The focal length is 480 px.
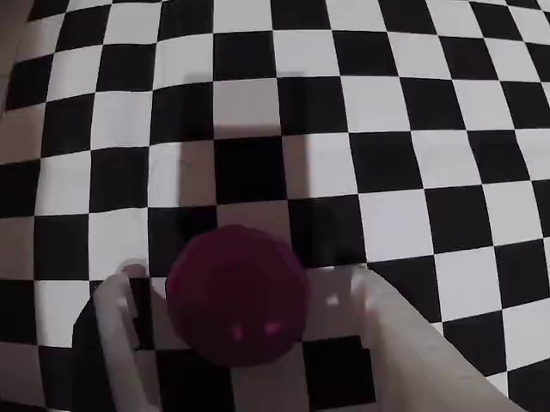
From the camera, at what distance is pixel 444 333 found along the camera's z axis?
0.126 meters

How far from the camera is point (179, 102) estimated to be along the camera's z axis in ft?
0.464

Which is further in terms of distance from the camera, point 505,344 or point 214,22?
point 214,22

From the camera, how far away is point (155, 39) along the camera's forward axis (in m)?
0.148

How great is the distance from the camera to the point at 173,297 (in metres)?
0.101

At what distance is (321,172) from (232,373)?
0.063m

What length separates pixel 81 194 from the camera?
129mm

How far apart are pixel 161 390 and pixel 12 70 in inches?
5.02

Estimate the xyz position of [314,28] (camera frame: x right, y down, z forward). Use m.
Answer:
(0.002, -0.060, 0.154)

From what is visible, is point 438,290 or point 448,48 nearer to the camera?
point 438,290

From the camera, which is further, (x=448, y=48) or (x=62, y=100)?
(x=448, y=48)

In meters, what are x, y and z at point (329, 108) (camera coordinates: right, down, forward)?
(0.006, -0.029, 0.144)

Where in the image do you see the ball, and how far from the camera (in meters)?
(236,295), 0.098 meters

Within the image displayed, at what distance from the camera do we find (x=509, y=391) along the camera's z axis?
12.2 cm

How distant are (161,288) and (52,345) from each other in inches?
1.63

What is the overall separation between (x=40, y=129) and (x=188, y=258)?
80mm

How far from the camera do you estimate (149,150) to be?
135 mm

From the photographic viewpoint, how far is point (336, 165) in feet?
0.455
